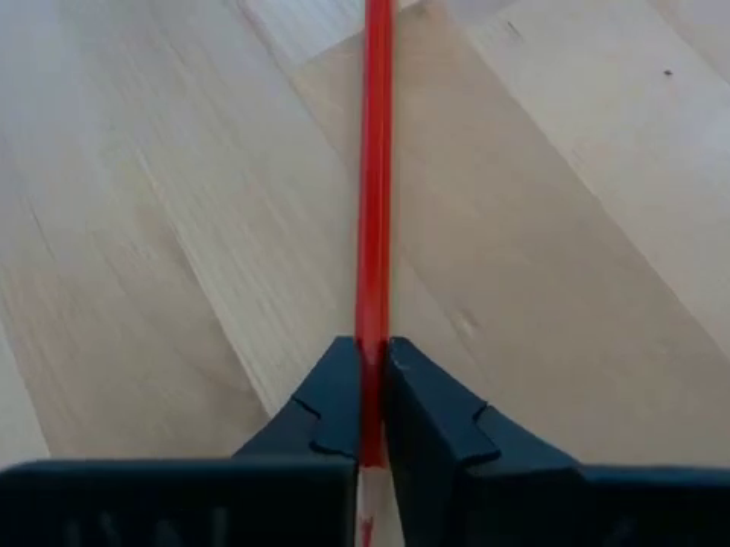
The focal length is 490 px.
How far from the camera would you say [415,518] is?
0.254 ft

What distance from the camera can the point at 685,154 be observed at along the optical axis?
0.326ft

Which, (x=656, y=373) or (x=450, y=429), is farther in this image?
(x=656, y=373)

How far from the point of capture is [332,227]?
96mm

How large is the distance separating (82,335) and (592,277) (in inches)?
3.81

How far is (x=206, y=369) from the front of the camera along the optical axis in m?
0.089

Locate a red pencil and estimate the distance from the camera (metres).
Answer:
(376, 181), 0.097 metres

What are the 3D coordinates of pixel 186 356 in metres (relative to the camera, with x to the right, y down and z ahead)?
(-0.033, 0.016, 0.090)

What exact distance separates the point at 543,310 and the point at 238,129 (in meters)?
0.070

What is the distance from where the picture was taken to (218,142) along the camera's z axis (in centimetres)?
10.0

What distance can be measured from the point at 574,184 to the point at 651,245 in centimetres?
1.8

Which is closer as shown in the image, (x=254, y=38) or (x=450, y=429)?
(x=450, y=429)

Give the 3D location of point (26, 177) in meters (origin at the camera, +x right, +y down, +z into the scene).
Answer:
(-0.071, -0.020, 0.098)

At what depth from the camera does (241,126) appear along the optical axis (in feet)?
0.330

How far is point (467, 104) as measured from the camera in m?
0.102

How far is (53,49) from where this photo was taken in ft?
0.345

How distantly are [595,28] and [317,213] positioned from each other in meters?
0.071

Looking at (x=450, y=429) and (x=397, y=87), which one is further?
(x=397, y=87)
